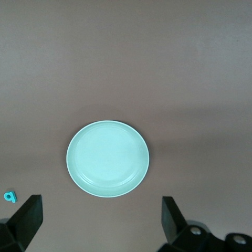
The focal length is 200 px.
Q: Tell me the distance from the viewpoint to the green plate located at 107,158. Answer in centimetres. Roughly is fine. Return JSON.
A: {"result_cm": 51}
